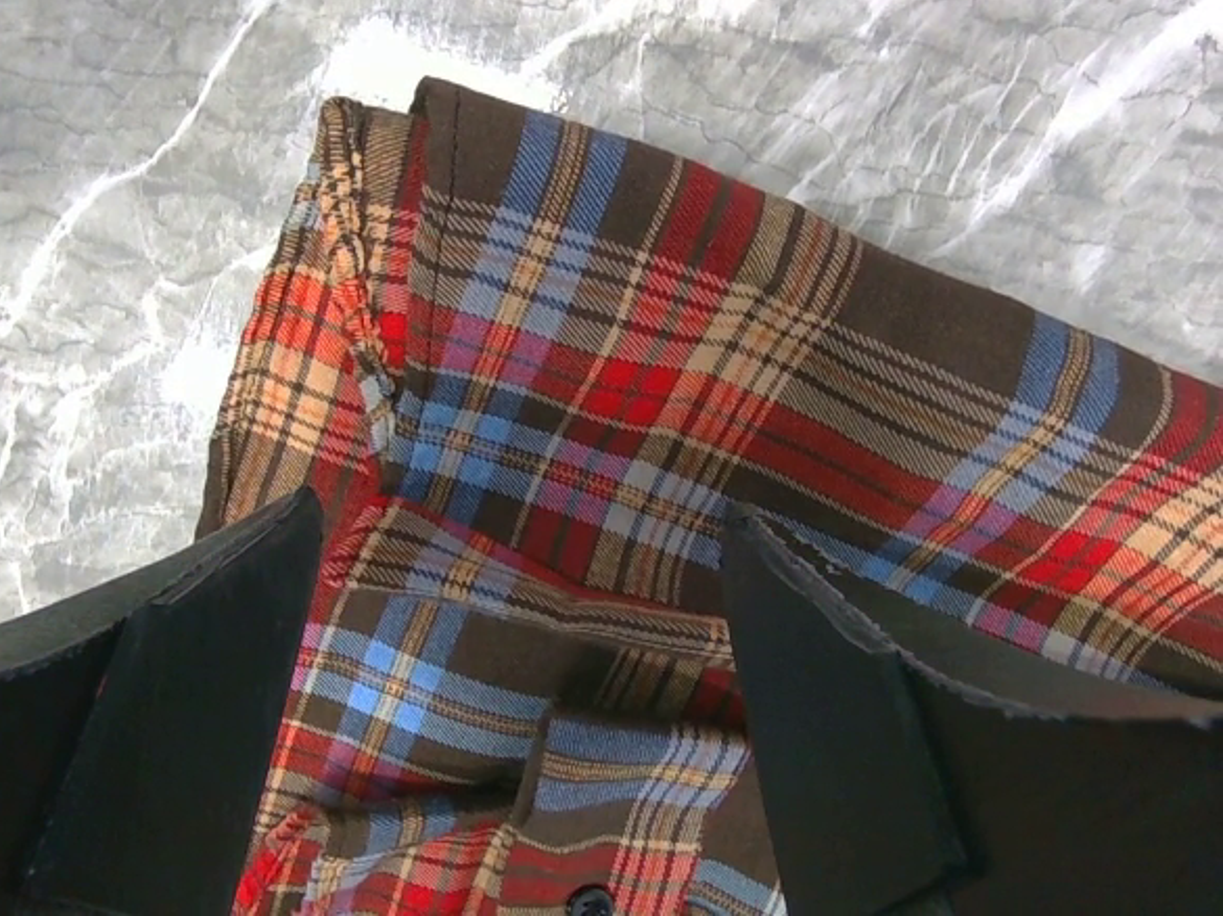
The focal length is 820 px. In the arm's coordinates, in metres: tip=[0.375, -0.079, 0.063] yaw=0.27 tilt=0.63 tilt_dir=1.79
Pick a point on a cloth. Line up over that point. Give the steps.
Cloth: at (722, 375)
Where the gripper would land: (519, 450)
Offset right in the picture ≈ 0.044 m
Offset up in the picture ≈ 0.020 m
Picture right, in the arm's axes = (cos(yaw), sin(yaw)) = (cos(0.27), sin(0.27)) = (0.964, 0.267)
Picture up, in the arm's axes = (-sin(yaw), cos(yaw)) = (-0.267, 0.964)
Move = offset right × picture right + offset up × picture up = 0.044 × (0.964, 0.267) + 0.020 × (-0.267, 0.964) = (0.037, 0.031) m
New position = tip + move = (0.375, -0.079) + (0.037, 0.031) = (0.412, -0.048) m
Distance to move = √(0.037² + 0.031²) = 0.048 m
Already lined up (within 0.02 m)? 0.048 ≥ 0.02, so no
